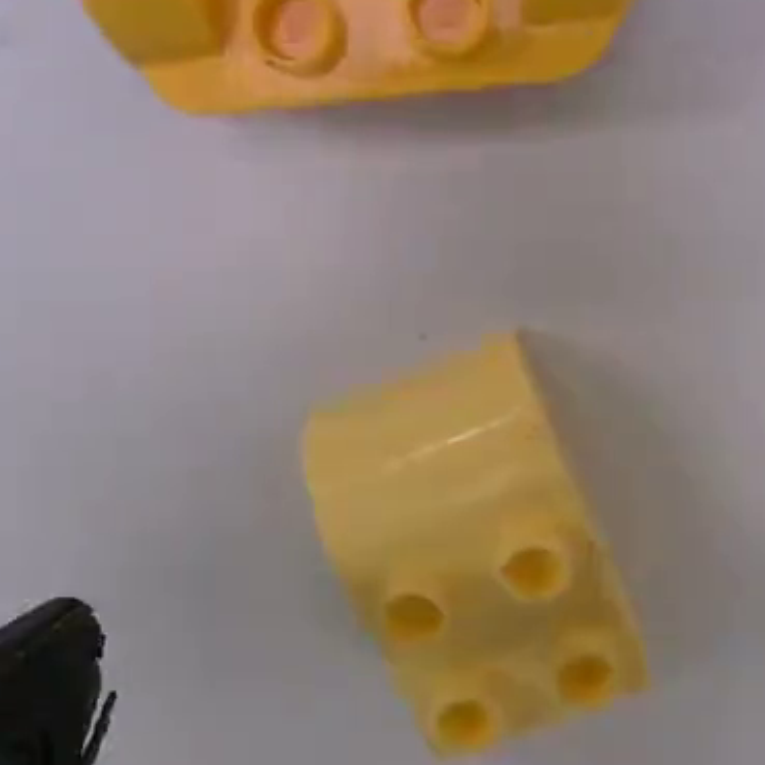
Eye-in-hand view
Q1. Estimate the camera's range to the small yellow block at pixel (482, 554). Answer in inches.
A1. about 3.8 in

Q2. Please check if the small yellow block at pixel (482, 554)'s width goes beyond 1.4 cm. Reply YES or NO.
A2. YES

